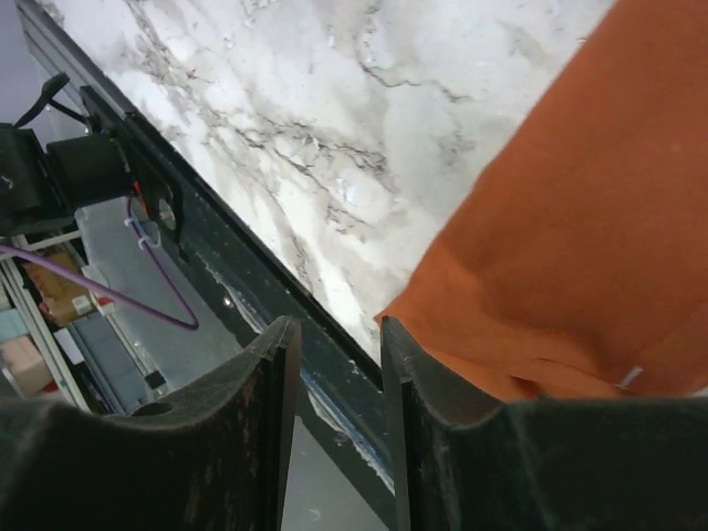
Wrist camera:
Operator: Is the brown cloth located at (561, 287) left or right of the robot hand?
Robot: Right.
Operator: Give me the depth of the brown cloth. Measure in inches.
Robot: 5.5 inches.
